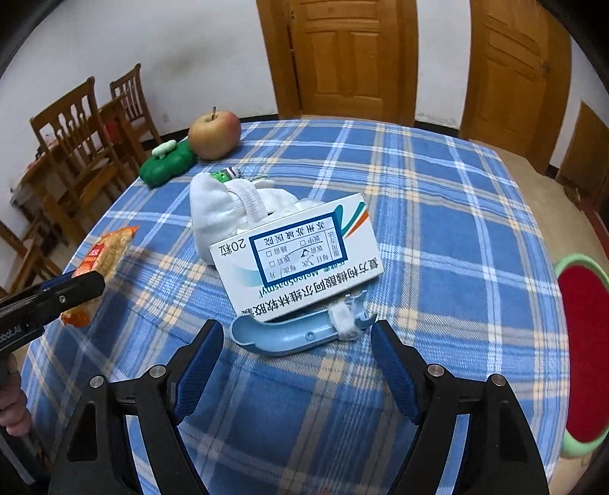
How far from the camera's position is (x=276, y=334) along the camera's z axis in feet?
0.40

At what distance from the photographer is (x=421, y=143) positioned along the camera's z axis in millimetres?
249

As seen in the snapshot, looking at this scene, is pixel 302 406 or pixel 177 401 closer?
pixel 177 401

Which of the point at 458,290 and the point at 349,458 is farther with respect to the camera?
the point at 458,290

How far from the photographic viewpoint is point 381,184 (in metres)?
0.20

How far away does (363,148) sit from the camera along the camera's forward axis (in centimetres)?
24.6

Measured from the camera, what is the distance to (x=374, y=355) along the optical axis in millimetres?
117

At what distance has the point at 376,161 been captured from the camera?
22.6 cm

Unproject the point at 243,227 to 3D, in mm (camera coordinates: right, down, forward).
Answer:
(-34, -20, 141)

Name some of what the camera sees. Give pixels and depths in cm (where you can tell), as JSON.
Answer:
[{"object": "white medicine box", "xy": [301, 259], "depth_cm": 12.3}, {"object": "red bin", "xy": [582, 354]}, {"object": "light blue plastic case", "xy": [297, 333], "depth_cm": 12.4}]

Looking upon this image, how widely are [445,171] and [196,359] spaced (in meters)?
0.28

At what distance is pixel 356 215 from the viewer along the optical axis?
126 millimetres

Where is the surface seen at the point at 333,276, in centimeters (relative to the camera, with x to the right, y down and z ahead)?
(1.9, 0.9, 12.8)

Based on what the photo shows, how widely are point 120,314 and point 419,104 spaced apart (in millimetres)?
1778

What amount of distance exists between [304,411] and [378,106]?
6.347ft

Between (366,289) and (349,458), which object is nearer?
(349,458)

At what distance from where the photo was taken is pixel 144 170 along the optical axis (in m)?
0.26

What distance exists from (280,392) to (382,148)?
0.27 metres
